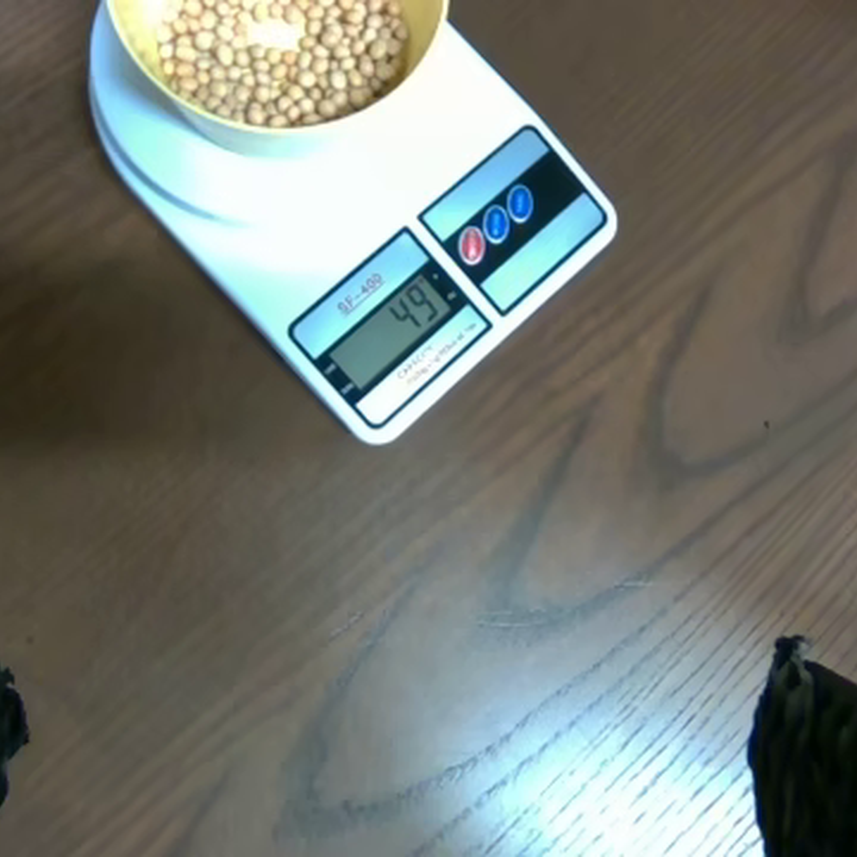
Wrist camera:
The planar move that aligns the end effector with the bowl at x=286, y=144 is 0.037 metres left and 0.042 metres up.
Along the tool axis, the bowl sits beyond the tool tip by 0.222 metres.
Along the gripper's pointing direction, the scale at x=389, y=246 lies ahead of the fingertips by 0.251 metres.
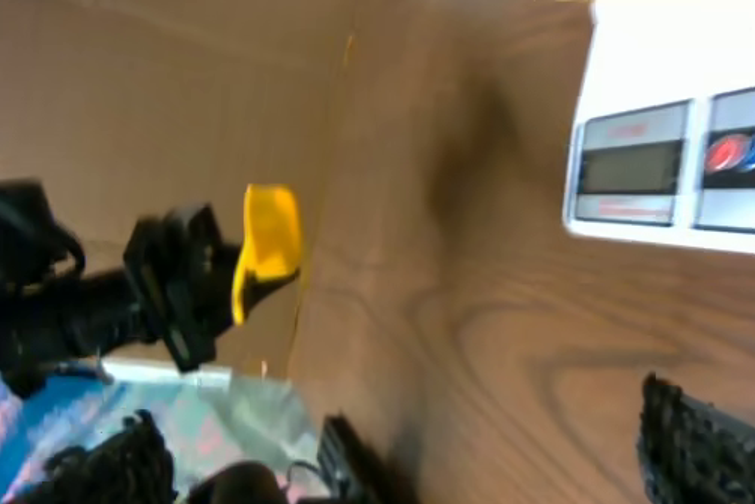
The planar move that aligns the end effector with the scale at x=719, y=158 is 0.133 metres right and 0.031 metres up.
Along the tool axis, the scale sits beyond the tool tip by 0.124 metres.
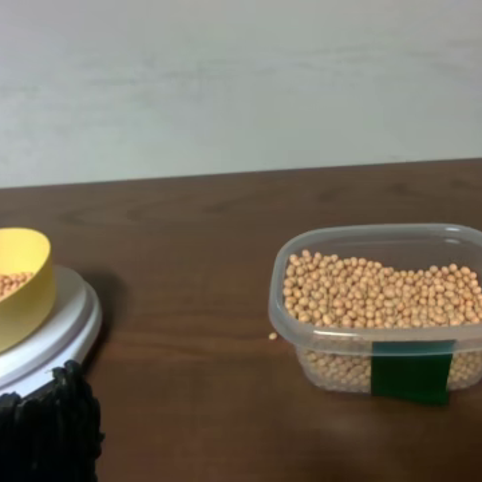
Along the tool axis, the bowl at x=11, y=249 sits beyond the tool tip by 0.248 metres.
